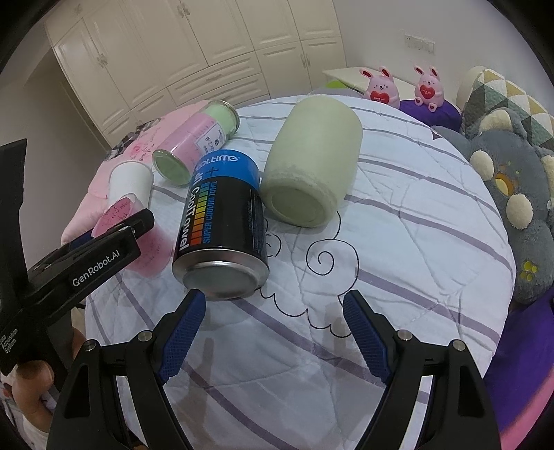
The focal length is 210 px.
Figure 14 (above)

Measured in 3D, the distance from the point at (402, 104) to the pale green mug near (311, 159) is 659 mm.
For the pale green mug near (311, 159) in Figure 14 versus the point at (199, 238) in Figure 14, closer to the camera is the point at (199, 238) in Figure 14.
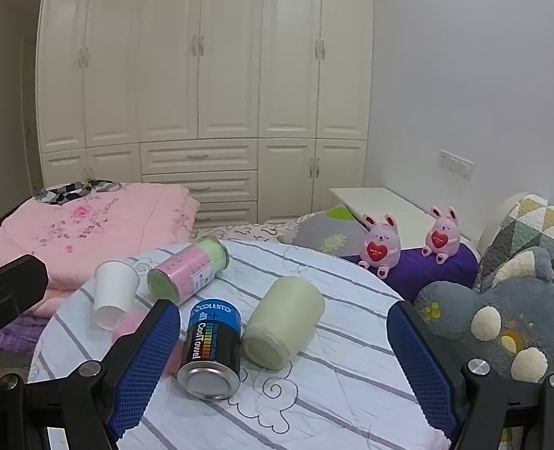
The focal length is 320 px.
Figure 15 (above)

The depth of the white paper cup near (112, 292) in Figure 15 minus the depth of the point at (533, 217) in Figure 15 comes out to -358 mm.
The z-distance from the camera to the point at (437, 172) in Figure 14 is 168 mm.
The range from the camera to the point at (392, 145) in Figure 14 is 205 mm.
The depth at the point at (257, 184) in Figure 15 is 2140 mm.
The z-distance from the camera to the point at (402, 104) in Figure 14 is 502 mm.
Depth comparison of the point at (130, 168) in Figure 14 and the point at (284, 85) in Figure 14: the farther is the point at (284, 85) in Figure 14.
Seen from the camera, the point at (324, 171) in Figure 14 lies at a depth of 135 mm.
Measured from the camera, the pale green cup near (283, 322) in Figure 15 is 339 mm away.
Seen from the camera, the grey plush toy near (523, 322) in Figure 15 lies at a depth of 553 mm.
